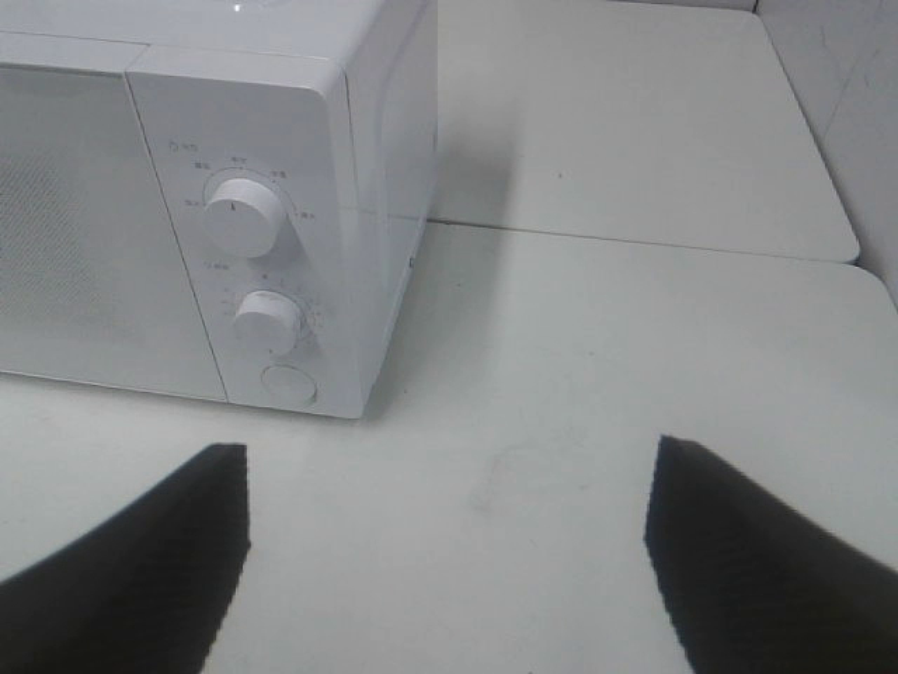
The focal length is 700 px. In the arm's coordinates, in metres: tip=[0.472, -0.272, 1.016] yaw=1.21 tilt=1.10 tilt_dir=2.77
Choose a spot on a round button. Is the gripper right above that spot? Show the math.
Round button: at (244, 216)
Where the gripper would land: below the image
Offset right in the image ≈ -0.090 m
Offset up in the image ≈ 0.200 m
Image right, in the arm's axes = (cos(yaw), sin(yaw)) = (cos(1.21), sin(1.21)) = (0.353, 0.936)
Image up, in the arm's axes = (-sin(yaw), cos(yaw)) = (-0.936, 0.353)
Move = offset right × image right + offset up × image up = -0.090 × (0.353, 0.936) + 0.200 × (-0.936, 0.353) = (-0.219, -0.014) m
Goal = tip + move = (0.472, -0.272) + (-0.219, -0.014) = (0.253, -0.286) m
Length of the move = √((-0.219)² + (-0.014)²) = 0.219 m
Lined up (within 0.02 m)? 0.219 ≥ 0.02, so no
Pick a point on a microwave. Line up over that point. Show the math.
Microwave: at (219, 162)
Where the gripper would land: below the image
Offset right in the image ≈ -0.103 m
Offset up in the image ≈ 0.221 m
Image right, in the arm's axes = (cos(yaw), sin(yaw)) = (cos(1.21), sin(1.21)) = (0.353, 0.936)
Image up, in the arm's axes = (-sin(yaw), cos(yaw)) = (-0.936, 0.353)
Move = offset right × image right + offset up × image up = -0.103 × (0.353, 0.936) + 0.221 × (-0.936, 0.353) = (-0.243, -0.018) m
Goal = tip + move = (0.472, -0.272) + (-0.243, -0.018) = (0.229, -0.290) m
Length of the move = √((-0.243)² + (-0.018)²) = 0.244 m
Lined up before moving (within 0.02 m)? 0.244 ≥ 0.02, so no
